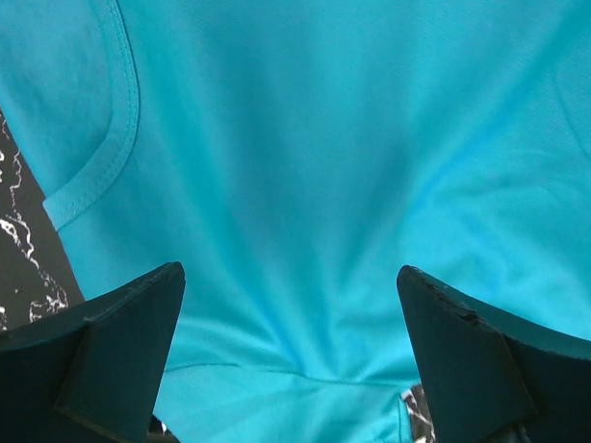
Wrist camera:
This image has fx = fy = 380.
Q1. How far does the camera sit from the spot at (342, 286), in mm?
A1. Around 202 mm.

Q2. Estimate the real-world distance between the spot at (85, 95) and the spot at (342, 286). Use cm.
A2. Straight line: 16.3 cm.

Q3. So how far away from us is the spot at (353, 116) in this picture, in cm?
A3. The depth is 17.8 cm.

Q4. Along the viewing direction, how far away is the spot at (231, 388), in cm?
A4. I'd estimate 23.1 cm.

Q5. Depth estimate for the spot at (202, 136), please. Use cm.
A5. Its depth is about 18.6 cm.

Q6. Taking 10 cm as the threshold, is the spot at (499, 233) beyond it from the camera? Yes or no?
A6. yes

